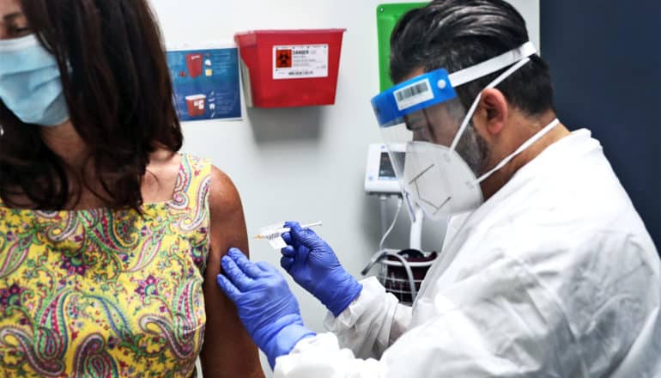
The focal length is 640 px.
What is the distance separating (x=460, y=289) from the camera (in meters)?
1.13

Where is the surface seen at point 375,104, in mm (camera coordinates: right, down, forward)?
(96, -181, 1370)

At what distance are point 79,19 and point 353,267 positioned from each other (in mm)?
1682

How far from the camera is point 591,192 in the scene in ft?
3.72

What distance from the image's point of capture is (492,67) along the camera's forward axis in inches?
47.9

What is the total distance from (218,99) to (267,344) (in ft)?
3.77

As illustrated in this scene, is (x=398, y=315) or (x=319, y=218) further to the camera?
(x=319, y=218)

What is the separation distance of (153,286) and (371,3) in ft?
5.21

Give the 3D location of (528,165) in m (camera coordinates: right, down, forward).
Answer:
(0.38, -0.05, 1.23)

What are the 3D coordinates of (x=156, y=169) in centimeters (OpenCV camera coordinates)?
(-36, -4, 134)

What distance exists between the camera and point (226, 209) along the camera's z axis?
4.57ft

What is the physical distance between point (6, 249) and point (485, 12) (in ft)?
3.23

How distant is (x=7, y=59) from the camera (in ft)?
3.40

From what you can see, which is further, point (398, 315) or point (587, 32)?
point (587, 32)

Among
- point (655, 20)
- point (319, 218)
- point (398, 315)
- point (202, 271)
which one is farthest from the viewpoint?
point (319, 218)

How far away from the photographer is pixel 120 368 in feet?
3.87

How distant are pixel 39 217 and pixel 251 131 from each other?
4.00 ft

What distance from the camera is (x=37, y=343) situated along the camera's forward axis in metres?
1.12

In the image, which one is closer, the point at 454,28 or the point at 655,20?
the point at 454,28

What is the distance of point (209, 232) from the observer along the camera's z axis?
137cm

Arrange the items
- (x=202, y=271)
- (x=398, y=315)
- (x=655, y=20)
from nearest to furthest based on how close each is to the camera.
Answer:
(x=202, y=271) < (x=398, y=315) < (x=655, y=20)

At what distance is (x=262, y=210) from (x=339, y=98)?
0.52m

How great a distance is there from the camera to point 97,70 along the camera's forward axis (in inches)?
43.6
